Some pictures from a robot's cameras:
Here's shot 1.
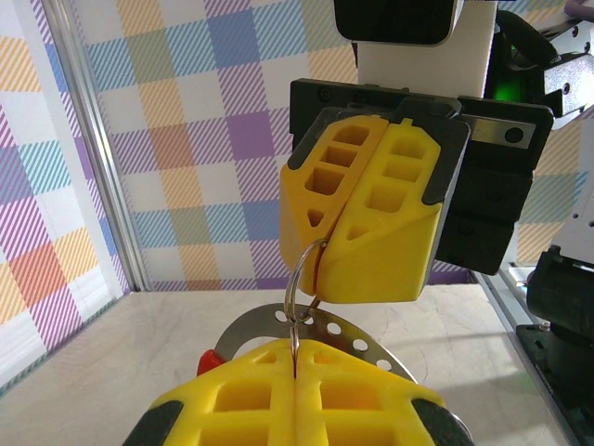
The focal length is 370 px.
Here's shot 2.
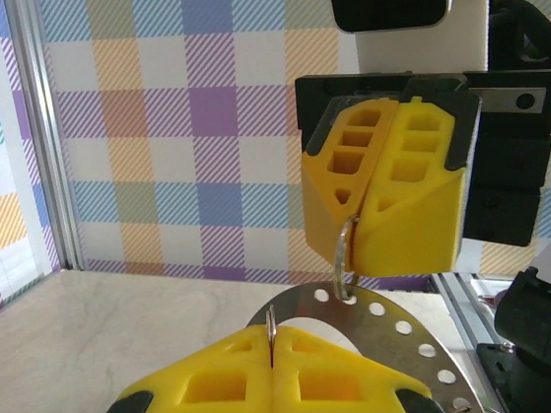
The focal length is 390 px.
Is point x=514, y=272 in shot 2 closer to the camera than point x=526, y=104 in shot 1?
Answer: No
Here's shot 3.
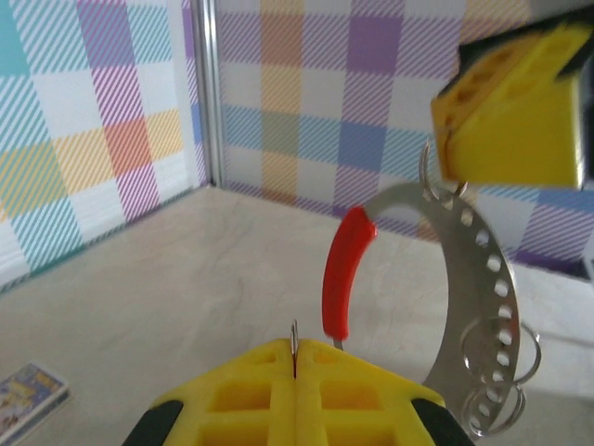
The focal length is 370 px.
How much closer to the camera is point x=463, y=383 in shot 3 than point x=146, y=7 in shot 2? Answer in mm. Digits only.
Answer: 527
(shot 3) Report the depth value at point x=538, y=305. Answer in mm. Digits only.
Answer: 486
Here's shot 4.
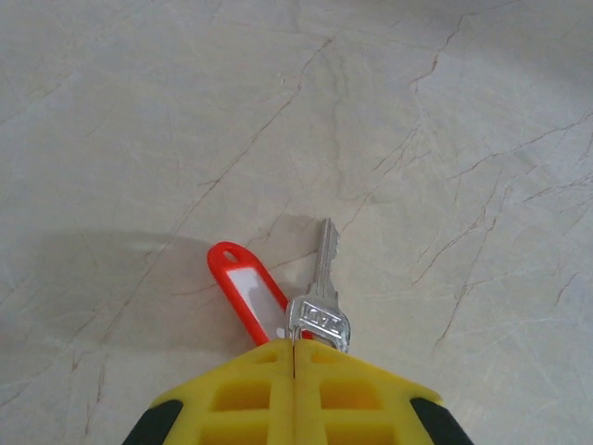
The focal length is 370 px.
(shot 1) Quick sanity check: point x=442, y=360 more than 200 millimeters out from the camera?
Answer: Yes
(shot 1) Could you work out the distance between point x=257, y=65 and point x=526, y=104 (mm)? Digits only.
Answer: 616
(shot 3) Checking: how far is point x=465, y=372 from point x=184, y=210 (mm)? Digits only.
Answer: 634
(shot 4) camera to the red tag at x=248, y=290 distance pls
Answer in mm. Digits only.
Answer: 118
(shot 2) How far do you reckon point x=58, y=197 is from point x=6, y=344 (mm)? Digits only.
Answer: 320
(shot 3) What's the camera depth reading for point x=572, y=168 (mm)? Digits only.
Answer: 107
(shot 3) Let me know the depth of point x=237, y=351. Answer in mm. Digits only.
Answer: 404
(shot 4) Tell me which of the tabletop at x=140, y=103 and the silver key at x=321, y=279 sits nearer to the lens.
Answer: silver key
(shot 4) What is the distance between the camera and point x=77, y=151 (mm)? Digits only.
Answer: 138
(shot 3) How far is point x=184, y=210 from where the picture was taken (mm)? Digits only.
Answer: 700
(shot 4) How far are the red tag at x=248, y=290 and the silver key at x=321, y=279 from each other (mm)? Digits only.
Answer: 26
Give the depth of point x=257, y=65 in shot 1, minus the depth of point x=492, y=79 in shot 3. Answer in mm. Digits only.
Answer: 551
